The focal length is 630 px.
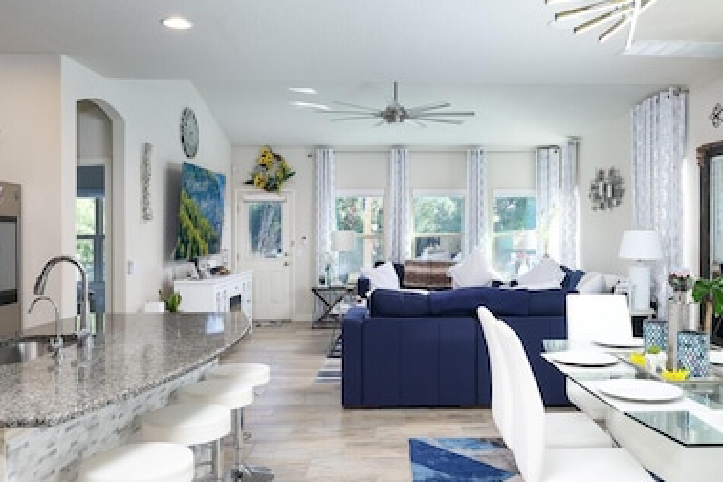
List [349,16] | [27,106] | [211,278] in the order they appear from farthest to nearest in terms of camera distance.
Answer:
[211,278] → [27,106] → [349,16]

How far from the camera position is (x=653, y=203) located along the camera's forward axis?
588cm

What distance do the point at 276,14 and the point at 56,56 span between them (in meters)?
1.92

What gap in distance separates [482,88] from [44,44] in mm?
4652

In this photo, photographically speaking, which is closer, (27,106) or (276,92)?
(27,106)

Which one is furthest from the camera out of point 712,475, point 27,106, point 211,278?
point 211,278

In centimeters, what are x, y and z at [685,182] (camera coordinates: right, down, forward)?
(285, -51, 528)

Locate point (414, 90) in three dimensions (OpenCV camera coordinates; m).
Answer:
(0.64, -1.77, 7.45)

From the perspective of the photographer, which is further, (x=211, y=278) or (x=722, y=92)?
(x=211, y=278)

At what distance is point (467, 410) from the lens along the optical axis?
15.4 ft

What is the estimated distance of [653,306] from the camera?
5.74 meters

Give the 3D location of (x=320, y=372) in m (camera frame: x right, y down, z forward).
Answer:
(-0.37, 1.24, 6.02)

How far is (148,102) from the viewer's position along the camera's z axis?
6.34 meters

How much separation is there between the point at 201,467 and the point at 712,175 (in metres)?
4.30

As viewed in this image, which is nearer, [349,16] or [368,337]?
[349,16]

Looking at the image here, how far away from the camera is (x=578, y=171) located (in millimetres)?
8612

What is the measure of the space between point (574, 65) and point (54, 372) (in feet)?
12.7

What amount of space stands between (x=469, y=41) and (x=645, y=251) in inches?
106

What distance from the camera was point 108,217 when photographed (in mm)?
5794

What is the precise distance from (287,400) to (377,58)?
8.80ft

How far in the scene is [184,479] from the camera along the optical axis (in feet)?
6.43

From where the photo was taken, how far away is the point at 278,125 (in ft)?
29.0

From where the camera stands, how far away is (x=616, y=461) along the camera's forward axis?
230 centimetres
